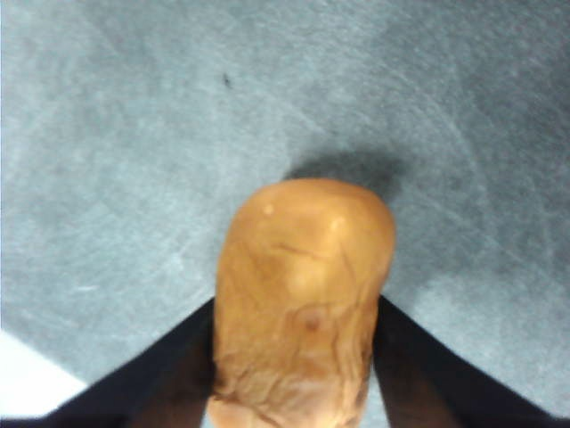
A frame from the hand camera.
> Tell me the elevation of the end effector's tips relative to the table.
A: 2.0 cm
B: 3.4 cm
A
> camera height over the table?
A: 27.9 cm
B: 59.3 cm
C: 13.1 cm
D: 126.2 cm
C
